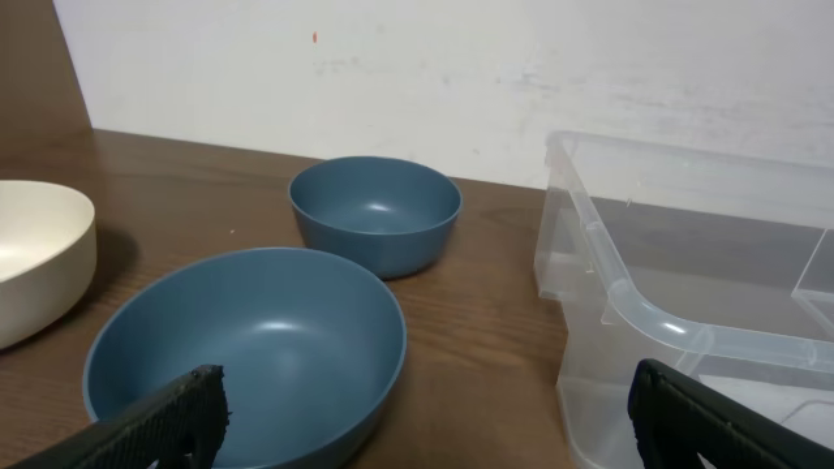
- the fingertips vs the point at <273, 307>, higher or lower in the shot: lower
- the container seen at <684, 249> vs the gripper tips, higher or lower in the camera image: higher
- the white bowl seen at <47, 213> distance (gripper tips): 40.4 centimetres
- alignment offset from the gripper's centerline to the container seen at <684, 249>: 27.4 centimetres right / 13.2 centimetres down
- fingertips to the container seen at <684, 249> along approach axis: 31.4 centimetres
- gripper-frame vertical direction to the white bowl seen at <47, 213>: down
